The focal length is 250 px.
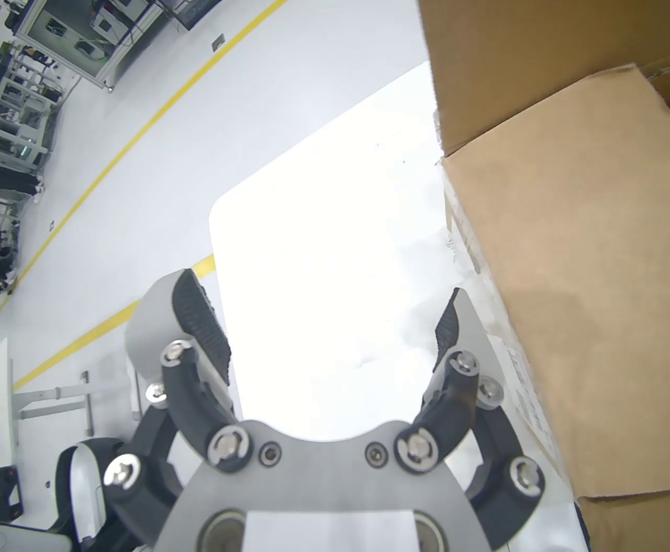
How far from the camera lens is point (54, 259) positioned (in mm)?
2465

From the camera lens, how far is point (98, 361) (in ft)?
5.797

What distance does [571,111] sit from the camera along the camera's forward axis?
0.148 m

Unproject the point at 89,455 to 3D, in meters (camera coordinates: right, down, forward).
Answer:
(-1.306, 0.970, 1.250)

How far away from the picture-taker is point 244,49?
1605mm

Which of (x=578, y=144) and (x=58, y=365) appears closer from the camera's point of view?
(x=578, y=144)

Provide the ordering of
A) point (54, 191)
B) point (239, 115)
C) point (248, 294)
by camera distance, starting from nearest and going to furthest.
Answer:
point (248, 294) < point (239, 115) < point (54, 191)

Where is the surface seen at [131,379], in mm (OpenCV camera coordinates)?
(-1245, 641, 1529)

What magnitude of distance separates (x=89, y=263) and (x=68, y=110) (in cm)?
298.7

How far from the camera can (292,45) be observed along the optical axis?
1.409 m

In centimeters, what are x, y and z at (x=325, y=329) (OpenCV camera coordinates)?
(-0.2, 7.7, 38.4)

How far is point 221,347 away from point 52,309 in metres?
3.493

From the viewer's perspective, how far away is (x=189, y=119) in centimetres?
173.8

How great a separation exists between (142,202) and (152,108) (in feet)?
2.987

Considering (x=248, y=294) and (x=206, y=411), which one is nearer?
(x=206, y=411)

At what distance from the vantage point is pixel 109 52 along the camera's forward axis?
2.216 m

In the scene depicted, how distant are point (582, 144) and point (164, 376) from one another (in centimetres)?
24.9

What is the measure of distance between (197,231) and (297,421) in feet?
4.677

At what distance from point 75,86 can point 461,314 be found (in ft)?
18.138

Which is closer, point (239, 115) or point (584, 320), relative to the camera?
point (584, 320)

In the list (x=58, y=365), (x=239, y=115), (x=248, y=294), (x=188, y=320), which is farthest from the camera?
(x=58, y=365)

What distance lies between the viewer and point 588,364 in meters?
0.129

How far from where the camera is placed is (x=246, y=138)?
1.441m
